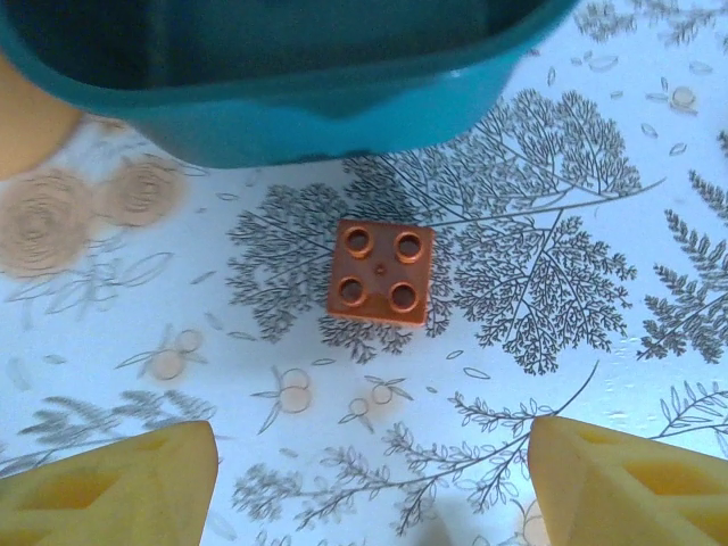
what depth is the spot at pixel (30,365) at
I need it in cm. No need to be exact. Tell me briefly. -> The spot at pixel (30,365) lies at roughly 16 cm from the camera.
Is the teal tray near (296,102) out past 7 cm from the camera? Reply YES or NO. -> YES
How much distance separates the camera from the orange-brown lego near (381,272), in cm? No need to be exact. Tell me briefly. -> Measured from the camera, the orange-brown lego near (381,272) is 14 cm away.
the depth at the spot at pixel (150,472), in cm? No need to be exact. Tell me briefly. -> The range from the camera to the spot at pixel (150,472) is 7 cm.
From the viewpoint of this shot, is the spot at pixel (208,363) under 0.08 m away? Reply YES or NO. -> NO
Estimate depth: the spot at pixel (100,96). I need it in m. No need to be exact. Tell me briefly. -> The spot at pixel (100,96) appears at a camera distance of 0.11 m.
